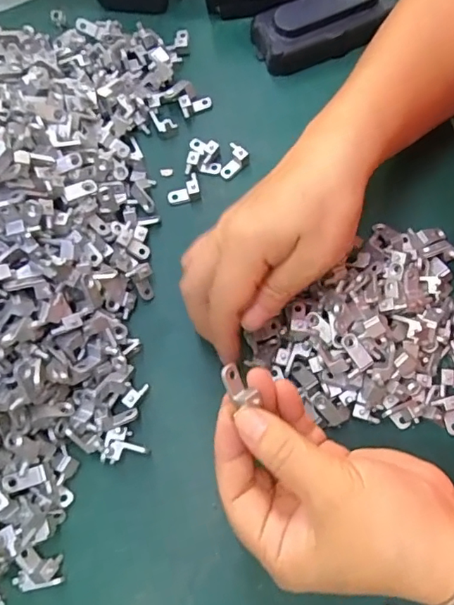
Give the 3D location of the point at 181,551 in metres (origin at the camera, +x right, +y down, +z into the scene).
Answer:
(-0.024, 0.145, 0.299)

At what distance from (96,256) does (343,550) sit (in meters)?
0.22

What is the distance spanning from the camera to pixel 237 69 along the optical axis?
39.7 cm

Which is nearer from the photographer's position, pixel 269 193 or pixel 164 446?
pixel 269 193

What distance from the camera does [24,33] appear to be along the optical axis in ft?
1.32

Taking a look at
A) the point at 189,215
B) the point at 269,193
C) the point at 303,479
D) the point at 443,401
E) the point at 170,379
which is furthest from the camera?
the point at 189,215

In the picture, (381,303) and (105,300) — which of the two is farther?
(105,300)

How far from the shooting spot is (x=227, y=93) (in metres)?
0.39

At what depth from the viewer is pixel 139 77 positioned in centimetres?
39.6

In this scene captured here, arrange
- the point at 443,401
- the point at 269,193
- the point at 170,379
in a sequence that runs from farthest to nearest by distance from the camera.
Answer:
the point at 170,379 → the point at 443,401 → the point at 269,193

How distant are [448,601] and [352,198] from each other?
189 millimetres

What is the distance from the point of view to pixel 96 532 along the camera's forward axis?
1.005ft

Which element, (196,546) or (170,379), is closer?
(196,546)

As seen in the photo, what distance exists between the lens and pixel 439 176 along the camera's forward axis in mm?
354

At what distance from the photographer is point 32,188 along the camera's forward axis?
1.044 ft

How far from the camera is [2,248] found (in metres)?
0.31

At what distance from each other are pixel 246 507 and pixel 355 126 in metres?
0.20

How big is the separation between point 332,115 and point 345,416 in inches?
6.85

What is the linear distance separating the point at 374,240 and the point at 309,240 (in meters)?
0.09

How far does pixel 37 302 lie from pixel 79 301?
0.03 m

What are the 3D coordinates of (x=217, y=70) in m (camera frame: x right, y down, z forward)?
(-0.005, -0.178, 0.396)

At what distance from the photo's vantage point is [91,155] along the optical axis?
349 mm

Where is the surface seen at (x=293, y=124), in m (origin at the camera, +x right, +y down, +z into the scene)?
(0.051, -0.133, 0.381)
